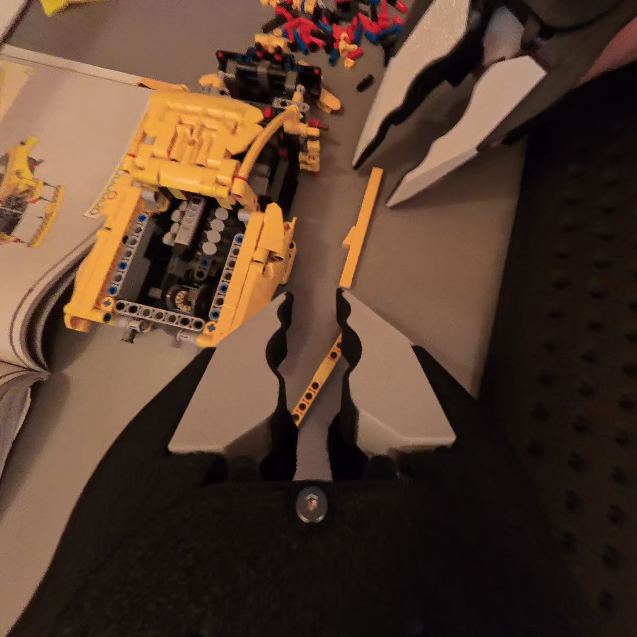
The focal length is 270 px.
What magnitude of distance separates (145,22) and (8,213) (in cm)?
22.1

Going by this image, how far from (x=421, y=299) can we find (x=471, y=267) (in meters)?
0.047

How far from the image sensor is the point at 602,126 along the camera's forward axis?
0.656ft

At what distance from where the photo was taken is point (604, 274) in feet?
0.581

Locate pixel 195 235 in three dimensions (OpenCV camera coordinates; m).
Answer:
(-0.076, -0.052, 0.165)

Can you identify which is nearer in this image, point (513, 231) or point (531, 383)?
point (531, 383)

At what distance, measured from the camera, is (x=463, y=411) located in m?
0.072

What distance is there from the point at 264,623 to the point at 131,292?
17.9 cm

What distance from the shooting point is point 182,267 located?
0.172 m

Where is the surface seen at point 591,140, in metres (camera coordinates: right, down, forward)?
(0.202, -0.132, 0.198)

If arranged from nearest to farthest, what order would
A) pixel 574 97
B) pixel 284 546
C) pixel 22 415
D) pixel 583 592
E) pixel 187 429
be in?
pixel 284 546
pixel 187 429
pixel 583 592
pixel 22 415
pixel 574 97

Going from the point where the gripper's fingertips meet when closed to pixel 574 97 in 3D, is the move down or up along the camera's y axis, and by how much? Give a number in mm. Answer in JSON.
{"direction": "up", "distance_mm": 156}

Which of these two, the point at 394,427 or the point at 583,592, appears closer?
the point at 394,427

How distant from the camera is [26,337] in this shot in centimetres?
17.8

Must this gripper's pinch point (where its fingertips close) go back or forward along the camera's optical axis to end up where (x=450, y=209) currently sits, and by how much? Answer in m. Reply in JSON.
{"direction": "forward", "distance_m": 0.058}

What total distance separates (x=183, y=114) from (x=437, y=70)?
157 millimetres

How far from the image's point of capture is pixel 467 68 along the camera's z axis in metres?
0.175

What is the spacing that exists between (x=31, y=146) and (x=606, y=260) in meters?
0.453

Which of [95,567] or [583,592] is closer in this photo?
[95,567]

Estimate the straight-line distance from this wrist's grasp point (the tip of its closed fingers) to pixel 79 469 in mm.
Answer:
199

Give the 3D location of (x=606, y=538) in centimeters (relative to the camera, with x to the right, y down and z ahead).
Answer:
(15.8, 12.1, 14.7)

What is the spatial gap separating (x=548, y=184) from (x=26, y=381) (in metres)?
0.386

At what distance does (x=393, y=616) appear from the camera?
38 mm

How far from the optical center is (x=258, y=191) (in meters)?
0.197

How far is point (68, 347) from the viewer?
196 mm

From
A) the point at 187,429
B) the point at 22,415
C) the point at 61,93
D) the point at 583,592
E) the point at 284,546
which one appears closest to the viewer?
the point at 284,546

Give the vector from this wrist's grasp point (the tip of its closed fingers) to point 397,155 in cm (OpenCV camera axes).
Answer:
(6.6, -12.1, 6.9)
